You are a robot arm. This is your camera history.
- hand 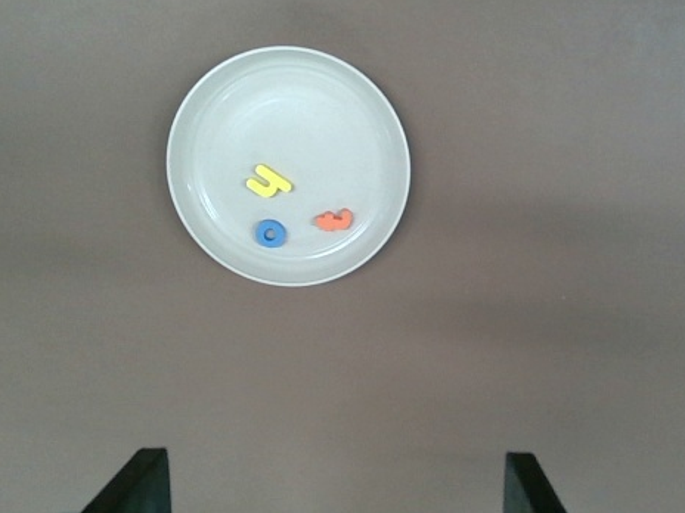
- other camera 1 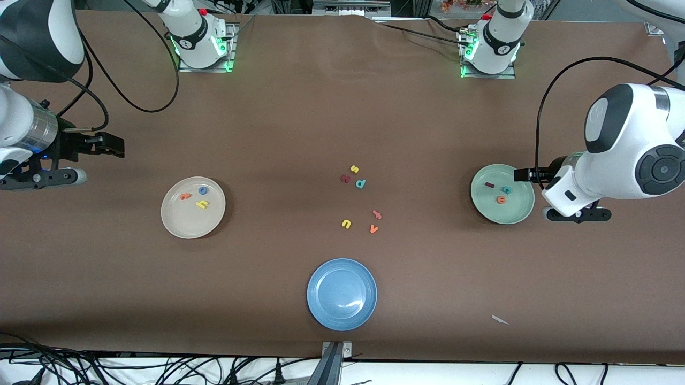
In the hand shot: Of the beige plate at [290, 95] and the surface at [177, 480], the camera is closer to the beige plate at [290, 95].
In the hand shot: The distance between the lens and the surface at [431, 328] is 0.541 m.
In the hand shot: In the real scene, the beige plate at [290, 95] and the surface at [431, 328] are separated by 0.248 m, point to point.
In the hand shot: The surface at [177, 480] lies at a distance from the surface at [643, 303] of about 0.500 m.
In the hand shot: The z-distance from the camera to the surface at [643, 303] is 0.528 m.
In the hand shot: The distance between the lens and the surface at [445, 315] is 0.537 m.
